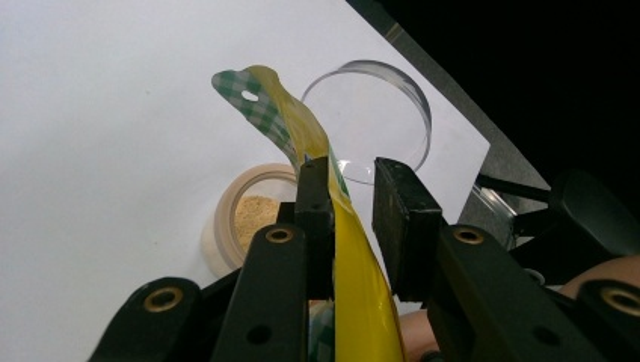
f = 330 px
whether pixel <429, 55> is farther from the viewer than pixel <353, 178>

Yep

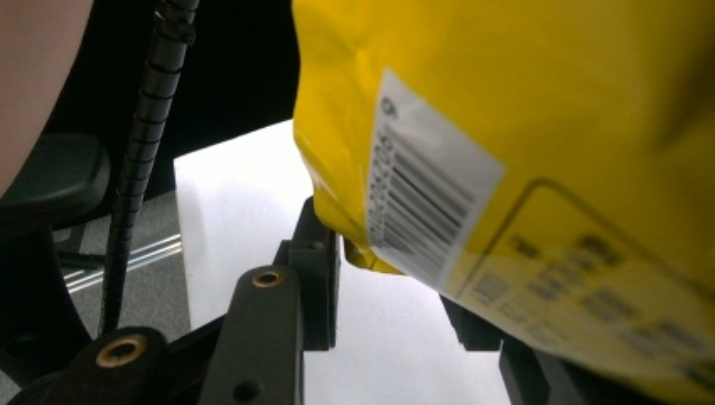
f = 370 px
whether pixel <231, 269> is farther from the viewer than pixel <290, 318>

Yep

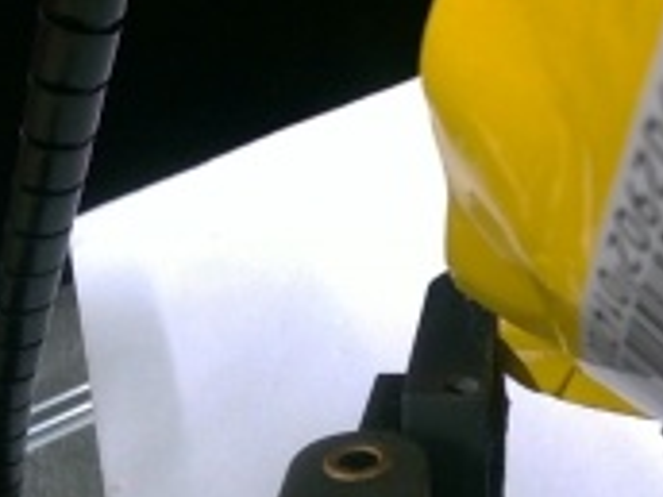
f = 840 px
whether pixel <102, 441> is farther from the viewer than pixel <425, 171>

Nope

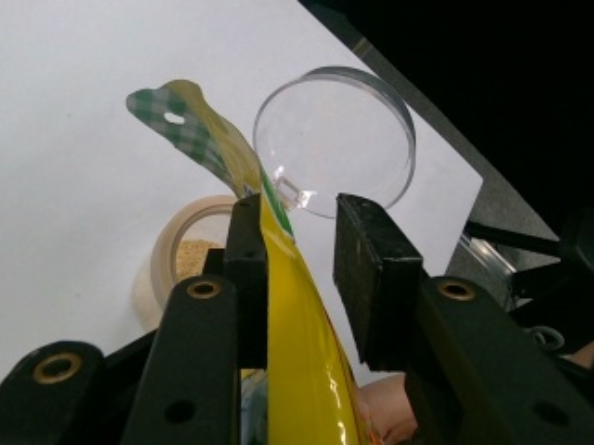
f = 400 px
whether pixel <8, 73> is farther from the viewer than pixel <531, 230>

Nope

